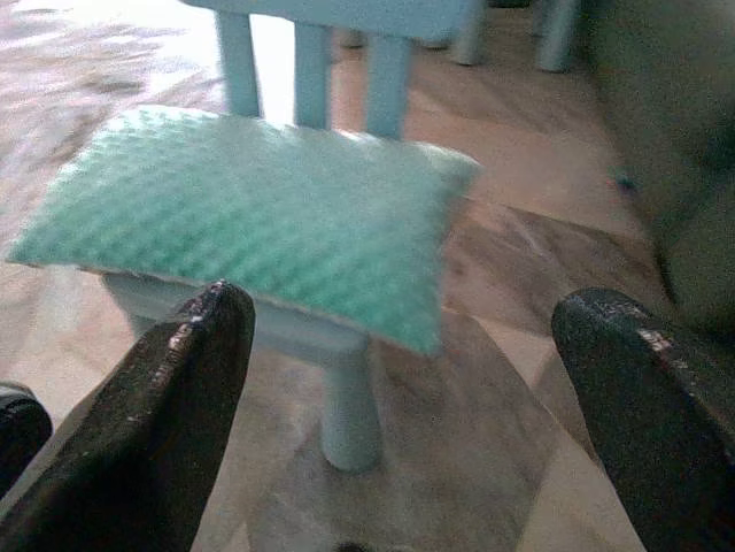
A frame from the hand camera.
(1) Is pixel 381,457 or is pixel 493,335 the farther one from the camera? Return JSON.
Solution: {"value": "pixel 493,335"}
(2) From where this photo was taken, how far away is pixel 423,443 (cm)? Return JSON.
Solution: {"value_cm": 69.6}
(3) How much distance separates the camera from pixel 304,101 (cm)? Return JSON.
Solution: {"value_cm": 56.0}
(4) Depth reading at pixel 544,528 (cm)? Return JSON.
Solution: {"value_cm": 63.2}
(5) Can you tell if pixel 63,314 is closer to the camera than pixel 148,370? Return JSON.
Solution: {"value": false}
